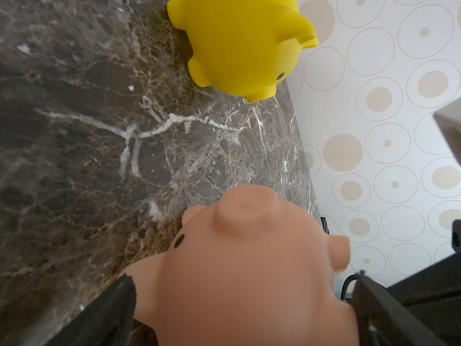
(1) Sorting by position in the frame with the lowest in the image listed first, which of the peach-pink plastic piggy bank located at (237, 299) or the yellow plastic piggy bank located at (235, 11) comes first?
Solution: the peach-pink plastic piggy bank
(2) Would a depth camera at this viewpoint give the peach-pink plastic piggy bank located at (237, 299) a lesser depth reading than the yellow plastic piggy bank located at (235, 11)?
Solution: yes
